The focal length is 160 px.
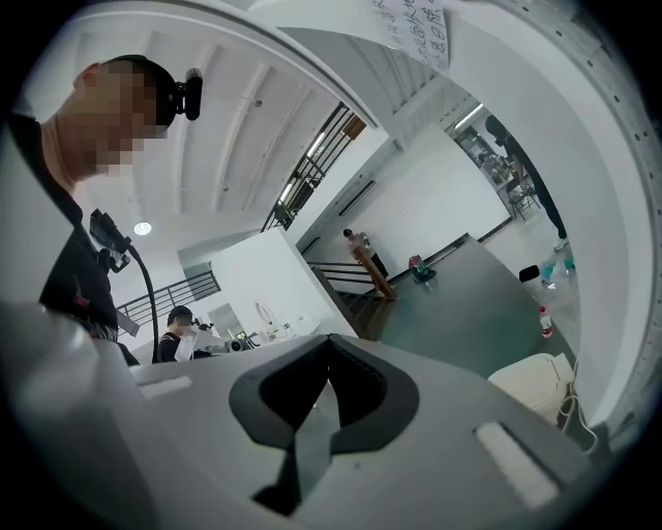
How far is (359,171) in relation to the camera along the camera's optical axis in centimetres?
259.3

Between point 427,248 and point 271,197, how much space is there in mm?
6328

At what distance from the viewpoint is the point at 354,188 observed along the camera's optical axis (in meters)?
3.471

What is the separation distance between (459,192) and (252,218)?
705.6cm

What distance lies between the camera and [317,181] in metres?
3.210

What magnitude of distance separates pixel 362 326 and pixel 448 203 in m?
2.995

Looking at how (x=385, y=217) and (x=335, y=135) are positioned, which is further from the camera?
(x=385, y=217)

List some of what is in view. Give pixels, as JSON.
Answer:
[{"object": "bin", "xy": [532, 381]}]

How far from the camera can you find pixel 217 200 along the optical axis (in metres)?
4.844

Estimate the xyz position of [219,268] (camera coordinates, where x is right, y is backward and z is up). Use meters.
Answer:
(-2.815, -3.437, -0.169)

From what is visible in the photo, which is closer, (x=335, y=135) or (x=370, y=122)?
(x=370, y=122)

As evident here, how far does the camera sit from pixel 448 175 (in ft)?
8.344

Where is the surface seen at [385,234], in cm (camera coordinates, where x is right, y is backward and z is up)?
(129.0, -365.5, 66.6)

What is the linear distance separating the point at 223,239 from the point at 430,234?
684.8 centimetres

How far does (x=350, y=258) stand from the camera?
4298 mm

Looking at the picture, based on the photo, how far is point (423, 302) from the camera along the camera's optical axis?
6.699ft

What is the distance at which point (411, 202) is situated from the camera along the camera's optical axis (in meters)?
3.130

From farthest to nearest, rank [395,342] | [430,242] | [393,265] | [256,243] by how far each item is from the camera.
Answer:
1. [393,265]
2. [430,242]
3. [256,243]
4. [395,342]
